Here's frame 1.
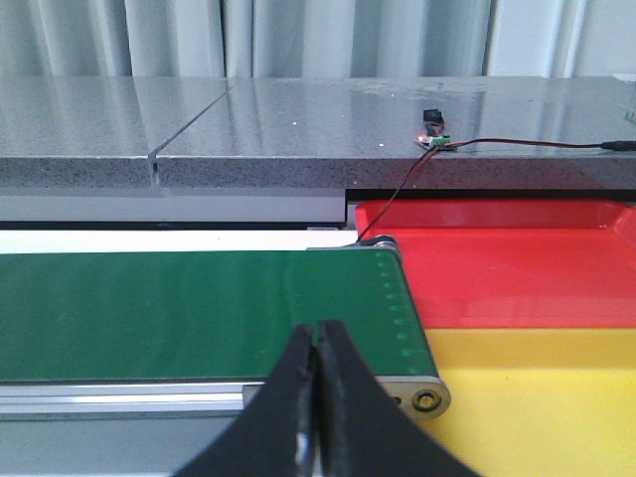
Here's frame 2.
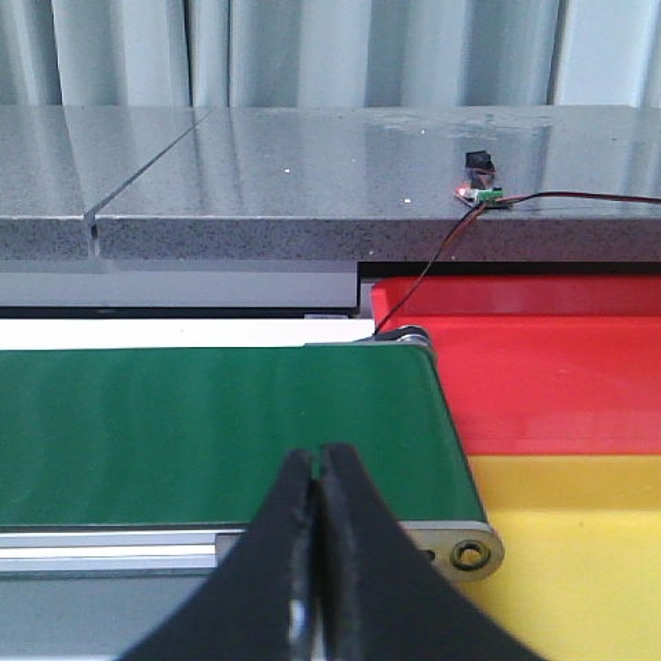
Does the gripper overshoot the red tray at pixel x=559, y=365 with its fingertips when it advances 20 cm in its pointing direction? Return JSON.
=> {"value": false}
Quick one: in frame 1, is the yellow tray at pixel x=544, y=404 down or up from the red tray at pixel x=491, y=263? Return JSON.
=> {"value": "down"}
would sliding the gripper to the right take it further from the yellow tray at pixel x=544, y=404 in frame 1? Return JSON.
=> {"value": false}
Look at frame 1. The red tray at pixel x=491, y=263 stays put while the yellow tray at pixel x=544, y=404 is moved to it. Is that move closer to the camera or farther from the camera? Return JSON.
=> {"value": "farther"}
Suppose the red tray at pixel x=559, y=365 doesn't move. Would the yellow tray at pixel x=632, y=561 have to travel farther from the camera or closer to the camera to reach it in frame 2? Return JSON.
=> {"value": "farther"}
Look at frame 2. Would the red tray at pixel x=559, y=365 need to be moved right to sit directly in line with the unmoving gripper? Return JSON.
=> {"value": false}
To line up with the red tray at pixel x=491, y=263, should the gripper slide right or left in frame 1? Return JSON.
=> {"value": "right"}
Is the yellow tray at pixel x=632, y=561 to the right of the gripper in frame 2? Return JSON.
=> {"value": true}
